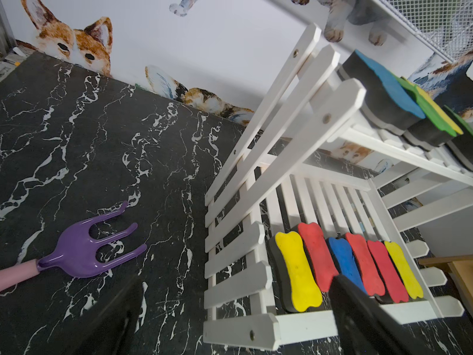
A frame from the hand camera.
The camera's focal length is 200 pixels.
State the lateral offset of the purple toy rake with respect to the gripper tips. A rough figure will do.
Answer:
Roughly 0.20 m to the left for the purple toy rake.
Depth to the purple toy rake, please. A rough figure will do.
Answer:
Maybe 0.24 m.
How far forward until the jaws are level with the pink handle? A rough figure will do.
Answer:
I'd say 0.08 m.
How far should the hand move laterally to line up with the pink handle? A rough figure will do.
Answer:
0.24 m to the left, approximately.
